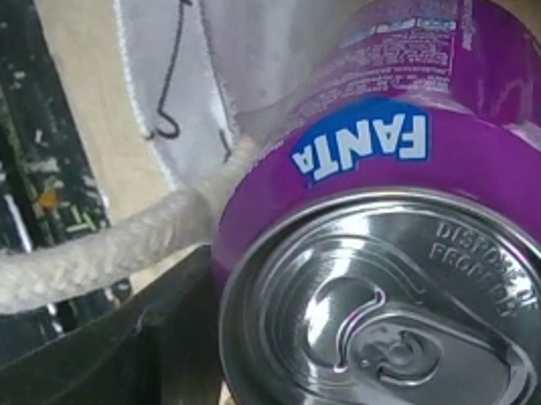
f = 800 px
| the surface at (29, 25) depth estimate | 13.9 in |
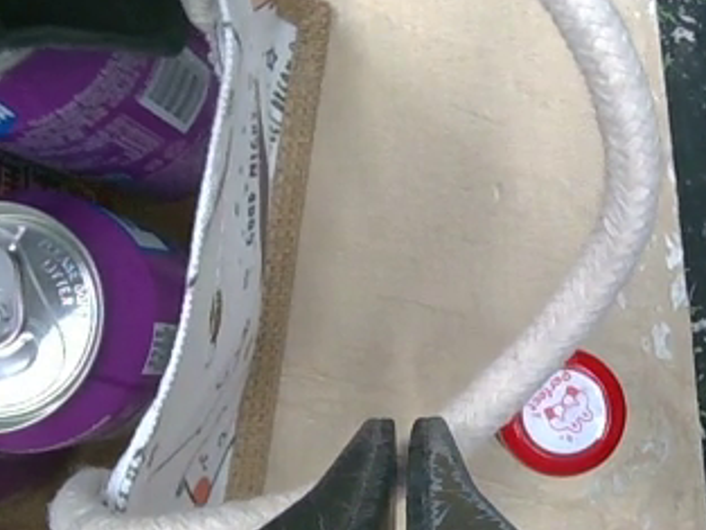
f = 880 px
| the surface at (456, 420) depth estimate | 5.8 in |
